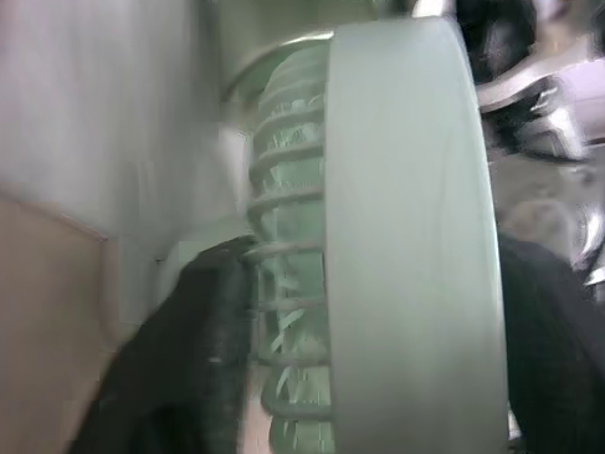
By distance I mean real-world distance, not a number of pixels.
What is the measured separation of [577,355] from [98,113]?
10.6cm

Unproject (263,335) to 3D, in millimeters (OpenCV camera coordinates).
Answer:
(-6, 18, 85)

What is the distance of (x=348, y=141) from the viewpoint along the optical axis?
73 mm

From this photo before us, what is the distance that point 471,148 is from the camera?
0.069 meters

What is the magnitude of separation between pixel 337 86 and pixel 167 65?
0.281 feet

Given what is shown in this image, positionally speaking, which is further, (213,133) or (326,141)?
(213,133)

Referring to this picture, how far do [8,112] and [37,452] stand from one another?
5.9cm

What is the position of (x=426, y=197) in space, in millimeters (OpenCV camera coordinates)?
(17, -4, 68)

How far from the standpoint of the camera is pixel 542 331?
0.067 meters

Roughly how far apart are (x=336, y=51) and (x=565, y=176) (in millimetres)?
245

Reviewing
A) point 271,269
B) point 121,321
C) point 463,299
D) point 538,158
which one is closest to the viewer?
point 463,299

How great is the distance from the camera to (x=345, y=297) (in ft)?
0.220

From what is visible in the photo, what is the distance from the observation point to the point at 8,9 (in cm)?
9.4

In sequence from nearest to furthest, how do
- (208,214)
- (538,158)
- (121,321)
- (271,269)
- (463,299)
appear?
(463,299), (271,269), (121,321), (208,214), (538,158)

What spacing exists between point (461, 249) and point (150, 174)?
91 millimetres

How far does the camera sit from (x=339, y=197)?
0.232ft

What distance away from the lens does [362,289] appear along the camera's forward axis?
6.7 cm

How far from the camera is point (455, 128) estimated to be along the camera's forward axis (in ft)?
0.232

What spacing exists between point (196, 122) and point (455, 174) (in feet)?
0.363

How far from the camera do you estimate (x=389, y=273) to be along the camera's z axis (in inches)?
2.61

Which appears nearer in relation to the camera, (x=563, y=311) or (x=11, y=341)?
(x=563, y=311)

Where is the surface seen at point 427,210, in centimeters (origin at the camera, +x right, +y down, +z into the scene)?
(1.8, -0.2, 6.7)
